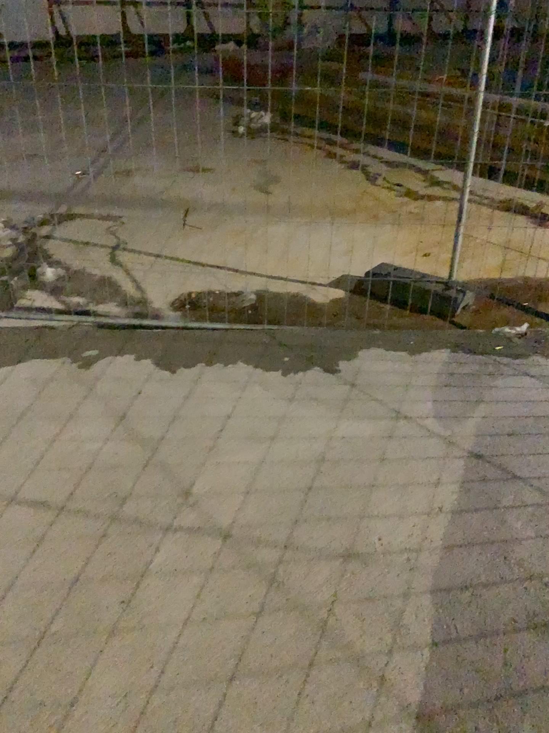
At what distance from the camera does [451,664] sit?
150 cm

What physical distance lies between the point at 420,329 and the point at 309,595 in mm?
1825

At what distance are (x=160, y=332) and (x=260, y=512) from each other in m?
1.48

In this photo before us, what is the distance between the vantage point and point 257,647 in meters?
1.56

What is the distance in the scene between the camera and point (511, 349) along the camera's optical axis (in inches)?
116

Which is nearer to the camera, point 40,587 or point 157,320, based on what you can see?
point 40,587

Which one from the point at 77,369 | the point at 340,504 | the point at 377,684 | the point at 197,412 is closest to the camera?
the point at 377,684

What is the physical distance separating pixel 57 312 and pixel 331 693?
2.66 metres

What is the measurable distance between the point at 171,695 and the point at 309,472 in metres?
0.90

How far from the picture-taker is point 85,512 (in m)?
2.02

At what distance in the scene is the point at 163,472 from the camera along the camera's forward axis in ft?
7.19

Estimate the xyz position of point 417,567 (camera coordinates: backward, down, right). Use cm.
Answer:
(-177, 61, 42)

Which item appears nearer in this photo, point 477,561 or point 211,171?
point 477,561

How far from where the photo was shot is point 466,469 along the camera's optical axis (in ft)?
7.05

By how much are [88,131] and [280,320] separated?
1330mm

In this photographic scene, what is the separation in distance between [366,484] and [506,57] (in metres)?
1.99

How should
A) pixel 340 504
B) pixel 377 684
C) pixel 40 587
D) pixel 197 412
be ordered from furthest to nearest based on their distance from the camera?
pixel 197 412 → pixel 340 504 → pixel 40 587 → pixel 377 684

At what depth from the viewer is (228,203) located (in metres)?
2.98

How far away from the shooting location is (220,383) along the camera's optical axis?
272 cm

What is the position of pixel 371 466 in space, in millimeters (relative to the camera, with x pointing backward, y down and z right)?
(-2189, 389, 355)

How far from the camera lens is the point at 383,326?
323 centimetres

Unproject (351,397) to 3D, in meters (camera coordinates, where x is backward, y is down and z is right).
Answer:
(-2.60, 0.17, 0.34)

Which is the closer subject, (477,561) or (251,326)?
(477,561)
